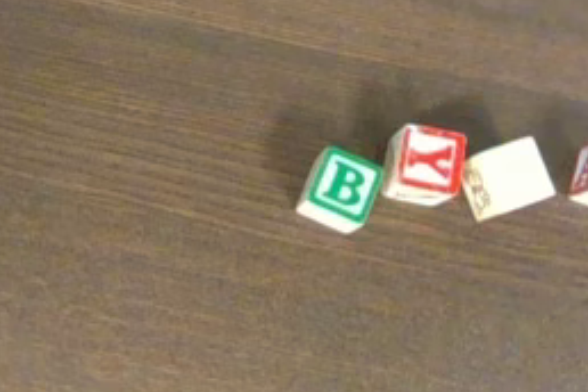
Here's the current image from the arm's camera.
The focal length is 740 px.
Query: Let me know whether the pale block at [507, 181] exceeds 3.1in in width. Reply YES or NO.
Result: NO.
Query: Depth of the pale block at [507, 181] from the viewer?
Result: Approximately 13.8in.
